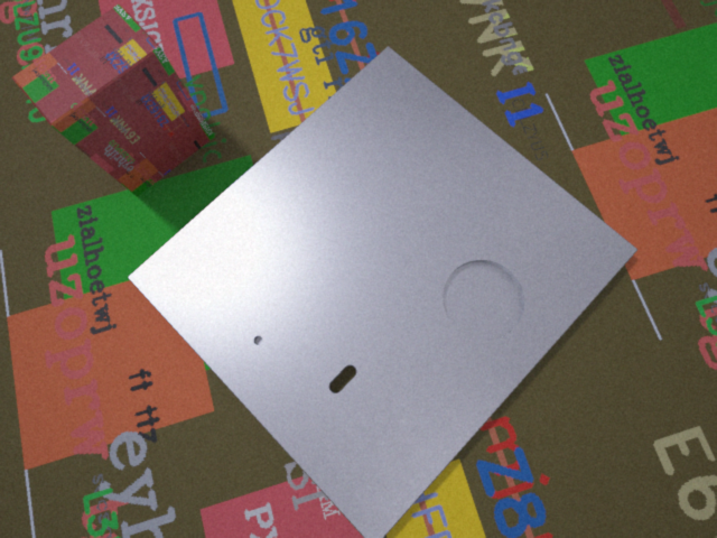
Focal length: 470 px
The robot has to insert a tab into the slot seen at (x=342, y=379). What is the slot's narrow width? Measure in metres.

0.007

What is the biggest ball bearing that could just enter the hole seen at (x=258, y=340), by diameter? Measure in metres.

0.005

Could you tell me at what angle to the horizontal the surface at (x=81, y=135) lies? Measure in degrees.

90

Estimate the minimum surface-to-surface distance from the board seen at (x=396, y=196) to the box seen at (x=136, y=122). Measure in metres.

0.035

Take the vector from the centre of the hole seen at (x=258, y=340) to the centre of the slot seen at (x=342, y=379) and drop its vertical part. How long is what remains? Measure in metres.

0.047

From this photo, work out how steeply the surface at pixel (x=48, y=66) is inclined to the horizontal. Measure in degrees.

0

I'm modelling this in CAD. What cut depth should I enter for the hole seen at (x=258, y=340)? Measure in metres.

0.005

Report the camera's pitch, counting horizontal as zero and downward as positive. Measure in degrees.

76

